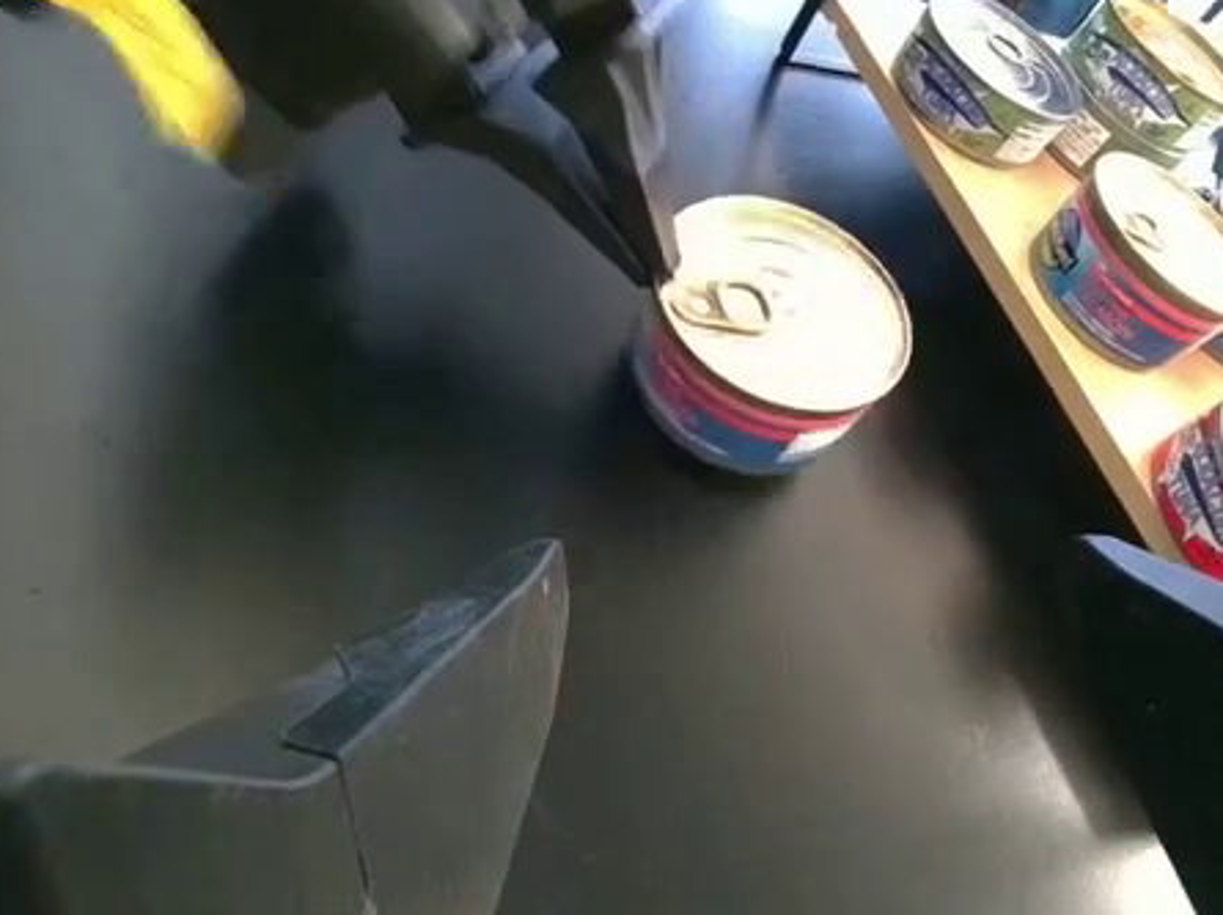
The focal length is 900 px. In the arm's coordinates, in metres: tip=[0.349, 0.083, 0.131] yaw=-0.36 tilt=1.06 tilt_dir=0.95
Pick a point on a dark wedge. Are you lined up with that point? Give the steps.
Dark wedge: at (669, 276)
Going straight down, the gripper lands at: (542, 822)
Offset right in the image ≈ 0.007 m
Offset up in the image ≈ 0.141 m
Image right, in the arm's axes = (cos(yaw), sin(yaw)) = (cos(-0.36), sin(-0.36)) = (0.936, -0.352)
Image up, in the arm's axes = (-sin(yaw), cos(yaw)) = (0.352, 0.936)
Move = offset right * image right + offset up * image up = 0.007 * (0.936, -0.352) + 0.141 * (0.352, 0.936) = (0.056, 0.130) m
Target = tip + move = (0.349, 0.083) + (0.056, 0.130) = (0.405, 0.213) m
Distance to move = sqrt(0.056^2 + 0.130^2) = 0.142 m
Lined up (within 0.02 m)? 0.142 >= 0.02, so no
